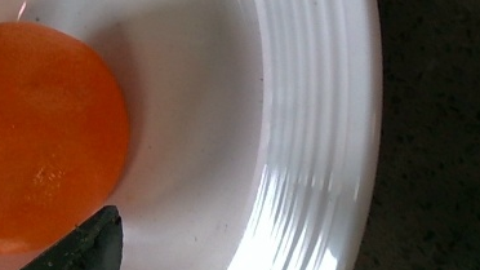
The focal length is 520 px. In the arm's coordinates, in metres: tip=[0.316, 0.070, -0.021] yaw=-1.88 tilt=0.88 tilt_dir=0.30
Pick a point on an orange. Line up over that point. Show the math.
Orange: at (7, 124)
Spot straight below the gripper: (339, 222)
Offset right in the picture ≈ -0.090 m
Offset up in the picture ≈ 0.023 m
Picture right, in the arm's axes = (cos(yaw), sin(yaw)) = (cos(-1.88), sin(-1.88)) = (-0.304, -0.953)
Picture up, in the arm's axes = (-sin(yaw), cos(yaw)) = (0.953, -0.304)
Move = offset right · picture right + offset up · picture up = -0.090 · (-0.304, -0.953) + 0.023 · (0.953, -0.304) = (0.049, 0.079) m
Goal = tip + move = (0.316, 0.070) + (0.049, 0.079) = (0.365, 0.149) m
Distance to move = √(0.049² + 0.079²) = 0.093 m
Lined up before moving (within 0.02 m)? 0.093 ≥ 0.02, so no
